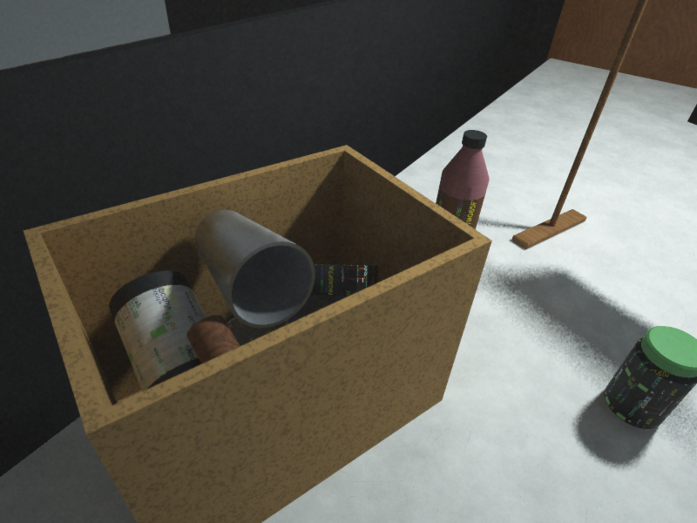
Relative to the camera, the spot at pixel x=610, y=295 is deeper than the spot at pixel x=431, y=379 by 20.4 cm.
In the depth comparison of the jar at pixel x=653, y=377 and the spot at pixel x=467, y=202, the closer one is the jar at pixel x=653, y=377.
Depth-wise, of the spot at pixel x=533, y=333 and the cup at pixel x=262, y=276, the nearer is the cup at pixel x=262, y=276.
